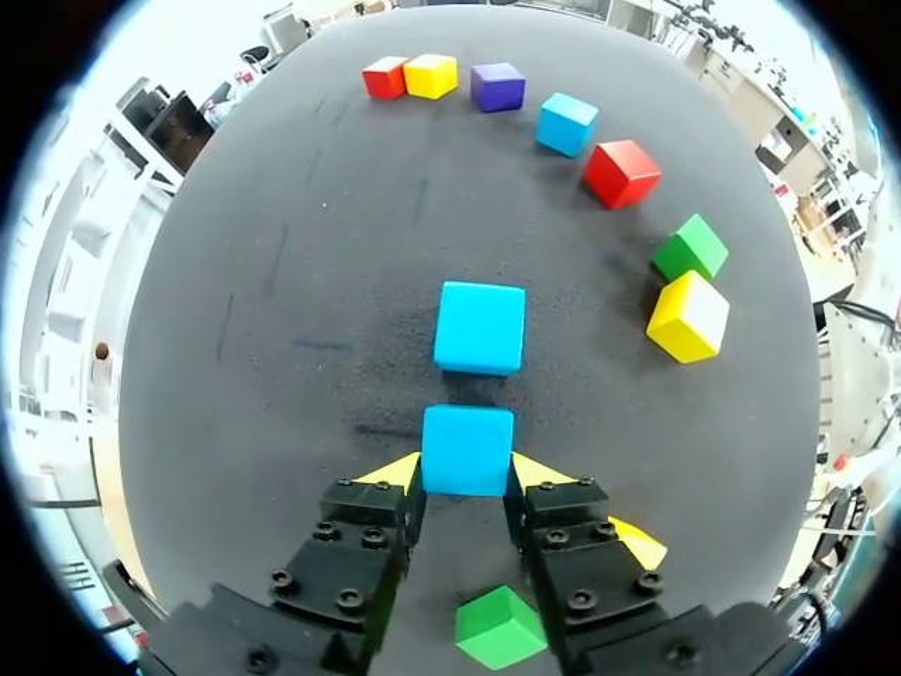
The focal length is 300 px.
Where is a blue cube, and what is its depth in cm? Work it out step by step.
Position in the image: (480, 316)
Edges: (476, 373), (485, 285)
Size in the image = sqrt((485 - 476)^2 + (373 - 285)^2) = 88 px
True size: about 3.2 cm
Distance = focal length * true size / size in the image = 300 * 3.2 / 88 = 10.9 cm
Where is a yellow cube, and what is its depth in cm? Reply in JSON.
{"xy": [686, 327], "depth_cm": 10.5}
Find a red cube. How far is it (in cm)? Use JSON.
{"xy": [621, 172], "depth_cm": 12.2}
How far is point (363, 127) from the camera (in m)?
0.169
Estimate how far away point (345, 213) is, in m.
0.151
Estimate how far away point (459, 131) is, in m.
0.163
